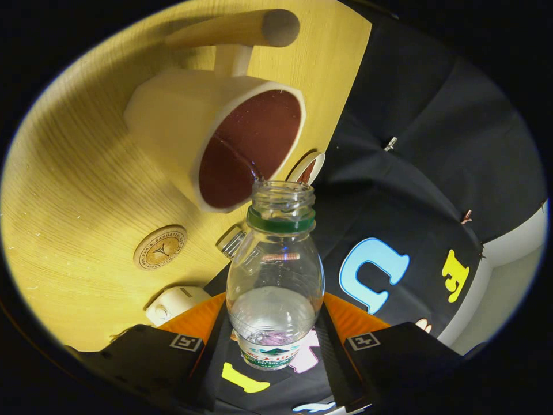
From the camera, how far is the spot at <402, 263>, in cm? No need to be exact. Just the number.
67
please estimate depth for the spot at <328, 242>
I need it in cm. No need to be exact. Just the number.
70
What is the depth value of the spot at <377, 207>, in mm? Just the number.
796
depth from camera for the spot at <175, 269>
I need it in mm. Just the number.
351
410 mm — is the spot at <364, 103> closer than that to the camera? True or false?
False
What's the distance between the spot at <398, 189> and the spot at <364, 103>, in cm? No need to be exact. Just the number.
56
